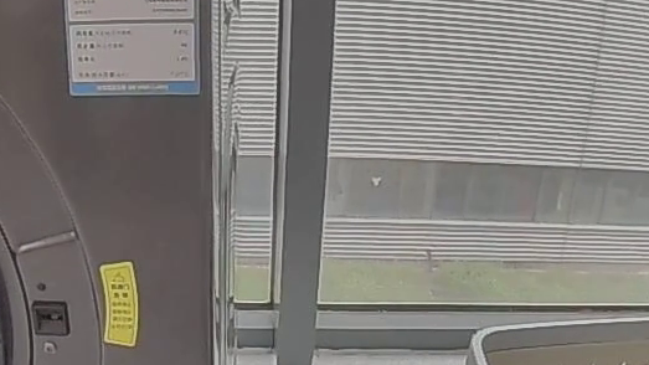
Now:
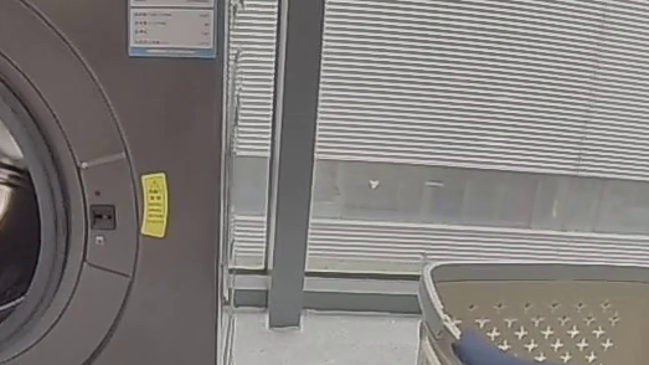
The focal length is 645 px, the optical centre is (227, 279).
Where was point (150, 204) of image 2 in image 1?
[114, 303]
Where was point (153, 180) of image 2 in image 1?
[116, 272]
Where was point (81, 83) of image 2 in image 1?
[7, 135]
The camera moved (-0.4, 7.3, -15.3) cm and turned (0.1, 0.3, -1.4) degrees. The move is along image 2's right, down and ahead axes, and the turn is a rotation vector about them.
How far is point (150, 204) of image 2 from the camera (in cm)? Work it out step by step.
Match in image 1: (114, 303)
Lens distortion: small
Without the rotation = (114, 303) rotated by (-0.1, -0.3, 1.4) degrees = (110, 301)
Parallax in y = 301 − 204 = 97 px
Pixels from centre = 301 − 279 = 22 px
Depth = (focal length × move down − pixels from centre × move ahead) / parallax = (645 × 7.3 − 22 × (-15.3)) / 97 = (4708.5 − (-336.6)) / 97 = 5045.1 / 97 = 52.0 cm
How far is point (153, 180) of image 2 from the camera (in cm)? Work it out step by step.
Match in image 1: (116, 272)
Lens distortion: small
Without the rotation = (116, 272) rotated by (-0.1, -0.3, 1.4) degrees = (113, 270)
Parallax in y = 270 − 180 = 90 px
Pixels from centre = 270 − 279 = -9 px
Depth = (focal length × move down − pixels from centre × move ahead) / parallax = (645 × 7.3 − (-9) × (-15.3)) / 90 = (4708.5 − 137.7) / 90 = 4570.8 / 90 = 50.8 cm
